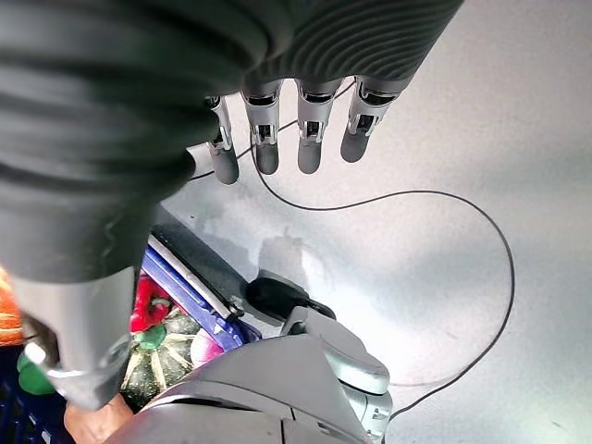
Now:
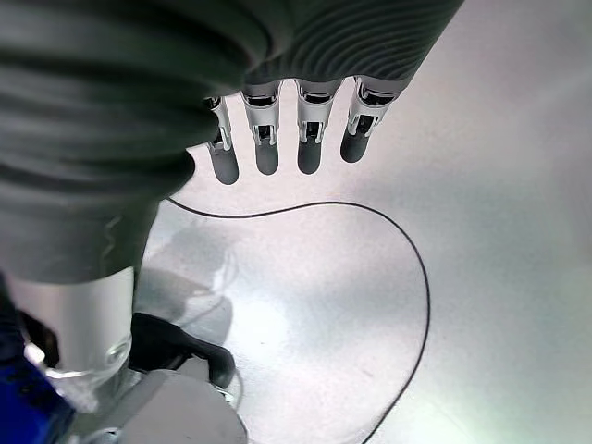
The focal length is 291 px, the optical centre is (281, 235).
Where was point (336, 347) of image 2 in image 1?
[419, 313]
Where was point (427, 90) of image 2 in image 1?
[508, 76]
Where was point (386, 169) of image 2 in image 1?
[465, 156]
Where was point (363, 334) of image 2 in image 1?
[446, 304]
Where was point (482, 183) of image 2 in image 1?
[572, 161]
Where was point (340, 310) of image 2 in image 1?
[423, 283]
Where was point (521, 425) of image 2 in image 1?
out of view
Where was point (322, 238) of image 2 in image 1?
[404, 222]
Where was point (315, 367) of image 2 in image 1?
[401, 329]
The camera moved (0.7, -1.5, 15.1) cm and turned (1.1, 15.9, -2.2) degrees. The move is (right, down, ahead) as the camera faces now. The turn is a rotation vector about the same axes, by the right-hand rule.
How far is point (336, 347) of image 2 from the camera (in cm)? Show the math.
In image 1: (419, 313)
Lens distortion: small
Corrected for the turn = (419, 313) rotated by (-1.1, -15.9, 2.2) degrees = (327, 316)
Parallax in y = 316 - 347 = -31 px
Pixels from centre = 316 - 235 = 81 px
Depth = (focal length × move down - pixels from centre × move ahead) / parallax = (291 × (-1.5) - 81 × 15.1) / (-31) = (-436.5 - 1223.1) / (-31) = -1659.6 / (-31) = 53.5 cm
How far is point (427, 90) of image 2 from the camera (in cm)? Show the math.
In image 1: (508, 76)
Lens distortion: small
Corrected for the turn = (508, 76) rotated by (-1.1, -15.9, 2.2) degrees = (402, 112)
Parallax in x = 402 - 427 = -25 px
Pixels from centre = 402 - 281 = 121 px
Depth = (focal length × move right - pixels from centre × move ahead) / parallax = (291 × 0.7 - 121 × 15.1) / (-25) = (203.7 - 1827.1) / (-25) = -1623.4 / (-25) = 64.9 cm
